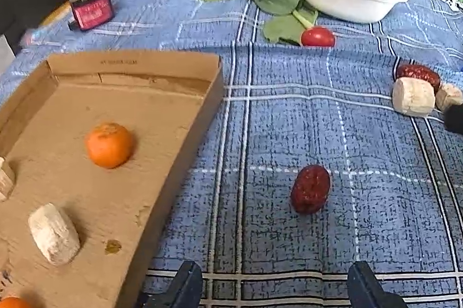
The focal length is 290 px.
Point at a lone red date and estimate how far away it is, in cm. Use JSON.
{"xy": [310, 189], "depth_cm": 16.9}
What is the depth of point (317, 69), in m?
0.25
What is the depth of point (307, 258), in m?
0.16
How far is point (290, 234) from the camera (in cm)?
16.9
